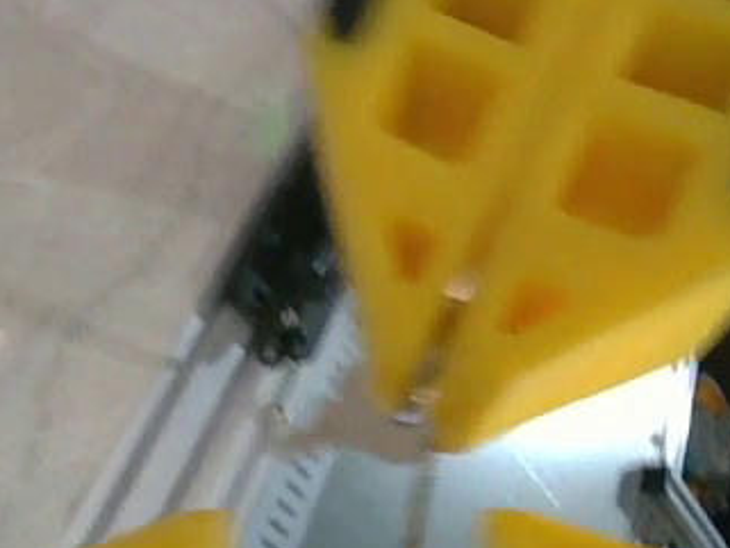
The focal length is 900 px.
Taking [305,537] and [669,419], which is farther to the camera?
[669,419]

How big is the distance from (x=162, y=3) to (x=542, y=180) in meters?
0.402

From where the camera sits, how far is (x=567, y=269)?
8.3 cm

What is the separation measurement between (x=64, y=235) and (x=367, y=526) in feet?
0.837

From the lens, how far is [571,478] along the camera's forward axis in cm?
72.6

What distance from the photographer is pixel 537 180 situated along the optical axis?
8.4 cm

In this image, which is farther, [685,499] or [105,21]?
[685,499]

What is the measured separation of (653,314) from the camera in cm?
8.3

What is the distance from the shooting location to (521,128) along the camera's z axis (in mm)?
85

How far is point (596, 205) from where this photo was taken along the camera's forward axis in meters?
0.091

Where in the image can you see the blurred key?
(417,501)

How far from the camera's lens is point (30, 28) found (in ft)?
1.264

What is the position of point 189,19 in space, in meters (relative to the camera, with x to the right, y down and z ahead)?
(-0.092, -0.134, 0.459)

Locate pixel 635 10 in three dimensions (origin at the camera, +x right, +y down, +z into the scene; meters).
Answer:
(0.026, -0.025, 0.083)

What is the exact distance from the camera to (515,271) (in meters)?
0.084

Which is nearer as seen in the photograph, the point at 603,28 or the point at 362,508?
the point at 603,28

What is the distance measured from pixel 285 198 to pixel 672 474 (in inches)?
20.20

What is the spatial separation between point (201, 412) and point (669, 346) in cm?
37.1
